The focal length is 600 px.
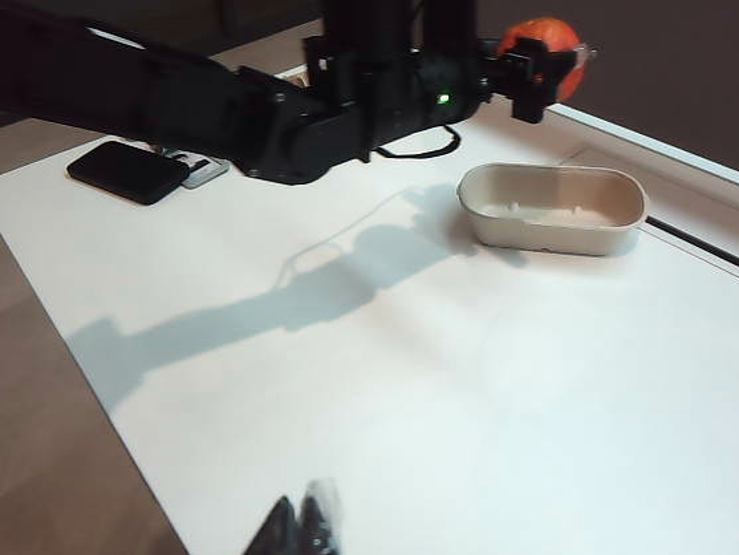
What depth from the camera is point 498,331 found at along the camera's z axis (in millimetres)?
570

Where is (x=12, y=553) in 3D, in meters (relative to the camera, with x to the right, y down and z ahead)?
(-0.691, 0.533, 1.161)

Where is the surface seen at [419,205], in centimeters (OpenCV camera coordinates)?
(6.1, -8.8, 73.1)

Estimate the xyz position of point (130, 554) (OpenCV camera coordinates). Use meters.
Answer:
(-0.454, 0.526, 1.149)

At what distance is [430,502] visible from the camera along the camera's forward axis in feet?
1.464

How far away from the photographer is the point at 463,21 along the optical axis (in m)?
0.448

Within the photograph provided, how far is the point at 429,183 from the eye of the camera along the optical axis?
763mm

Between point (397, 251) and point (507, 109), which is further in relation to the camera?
point (507, 109)

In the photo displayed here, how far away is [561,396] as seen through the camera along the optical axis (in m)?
0.511

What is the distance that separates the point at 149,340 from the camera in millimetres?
583

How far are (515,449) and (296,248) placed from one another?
32.8cm

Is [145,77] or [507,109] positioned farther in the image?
[507,109]

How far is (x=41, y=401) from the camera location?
1.426 metres

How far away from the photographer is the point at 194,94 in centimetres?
34.7

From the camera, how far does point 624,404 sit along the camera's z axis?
50.2 cm

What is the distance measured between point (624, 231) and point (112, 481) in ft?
3.725

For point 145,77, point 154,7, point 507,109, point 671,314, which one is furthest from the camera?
point 154,7

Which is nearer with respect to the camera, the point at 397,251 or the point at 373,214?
the point at 397,251

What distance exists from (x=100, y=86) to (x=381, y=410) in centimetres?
32.5

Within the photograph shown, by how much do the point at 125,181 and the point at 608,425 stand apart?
63.7cm

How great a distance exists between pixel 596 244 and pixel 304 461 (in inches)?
14.53

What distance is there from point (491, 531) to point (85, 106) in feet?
1.224

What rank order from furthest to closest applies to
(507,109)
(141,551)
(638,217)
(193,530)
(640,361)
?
(141,551) > (507,109) > (638,217) > (640,361) > (193,530)
